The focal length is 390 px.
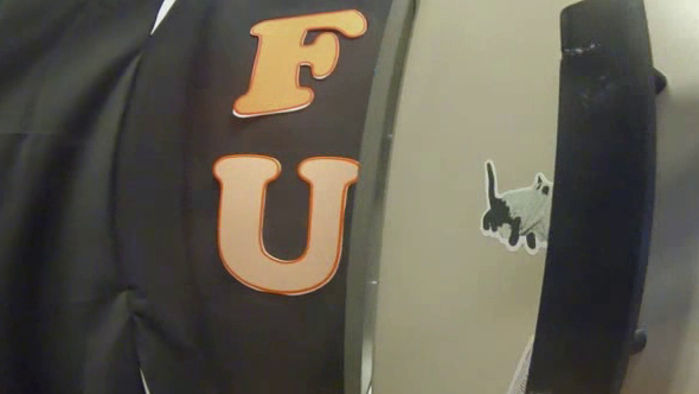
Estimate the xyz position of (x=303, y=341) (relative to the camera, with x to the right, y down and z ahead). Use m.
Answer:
(-0.111, 0.339, 0.756)

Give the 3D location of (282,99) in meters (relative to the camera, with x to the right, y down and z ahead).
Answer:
(-0.156, -0.244, 0.808)

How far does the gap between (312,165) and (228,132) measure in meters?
0.222

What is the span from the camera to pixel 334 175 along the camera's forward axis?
2.521 ft

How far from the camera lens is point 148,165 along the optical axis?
771 millimetres

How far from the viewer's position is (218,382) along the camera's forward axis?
779 millimetres

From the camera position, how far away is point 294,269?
76.8cm

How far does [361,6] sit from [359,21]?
0.059m

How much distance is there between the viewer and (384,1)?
0.830 m

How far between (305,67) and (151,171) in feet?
1.379

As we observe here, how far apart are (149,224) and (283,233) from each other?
31.5 centimetres

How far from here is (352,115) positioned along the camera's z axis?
2.571 feet

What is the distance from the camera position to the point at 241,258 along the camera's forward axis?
0.784 m

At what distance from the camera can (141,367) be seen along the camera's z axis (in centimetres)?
70.6

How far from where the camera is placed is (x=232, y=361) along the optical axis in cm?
77.9

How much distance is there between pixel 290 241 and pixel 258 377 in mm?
368

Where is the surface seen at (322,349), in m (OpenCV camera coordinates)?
(-0.071, 0.359, 0.749)

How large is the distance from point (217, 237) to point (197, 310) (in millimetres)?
194
